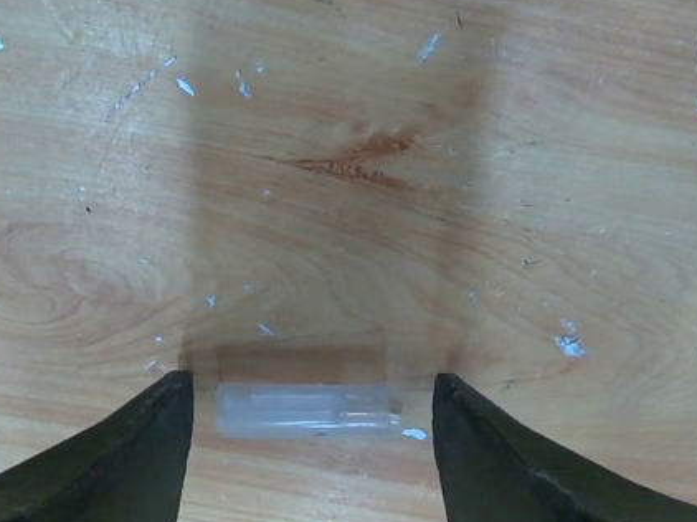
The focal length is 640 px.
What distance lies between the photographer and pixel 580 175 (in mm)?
133

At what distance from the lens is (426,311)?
0.473 feet

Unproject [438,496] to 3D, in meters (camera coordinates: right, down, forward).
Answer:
(0.024, 0.062, 0.168)

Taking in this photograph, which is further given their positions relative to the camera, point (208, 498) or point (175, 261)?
point (208, 498)

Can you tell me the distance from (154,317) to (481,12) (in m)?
0.091

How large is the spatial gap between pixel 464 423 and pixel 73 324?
0.289ft

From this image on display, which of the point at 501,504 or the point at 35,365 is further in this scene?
the point at 35,365

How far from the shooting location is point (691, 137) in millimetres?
131

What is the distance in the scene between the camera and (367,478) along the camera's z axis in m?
0.164

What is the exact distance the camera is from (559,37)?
0.398 feet

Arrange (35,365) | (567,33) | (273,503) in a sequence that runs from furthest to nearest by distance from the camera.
(273,503) → (35,365) → (567,33)

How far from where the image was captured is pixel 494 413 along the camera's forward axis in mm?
117

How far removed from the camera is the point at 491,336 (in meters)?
0.148

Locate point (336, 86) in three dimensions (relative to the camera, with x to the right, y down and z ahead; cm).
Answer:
(-0.2, -3.3, 12.3)

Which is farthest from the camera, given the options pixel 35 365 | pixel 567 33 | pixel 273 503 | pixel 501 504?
pixel 273 503

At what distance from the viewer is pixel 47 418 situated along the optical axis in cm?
15.2

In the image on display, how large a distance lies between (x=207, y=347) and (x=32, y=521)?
3.19 inches

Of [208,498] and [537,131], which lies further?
[208,498]

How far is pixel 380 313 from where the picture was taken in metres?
0.144

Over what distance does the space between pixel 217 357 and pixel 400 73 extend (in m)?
0.074

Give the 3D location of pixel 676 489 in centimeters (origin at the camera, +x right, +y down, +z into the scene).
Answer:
(8.7, 6.1, 17.1)

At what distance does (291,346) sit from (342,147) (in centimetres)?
4.7
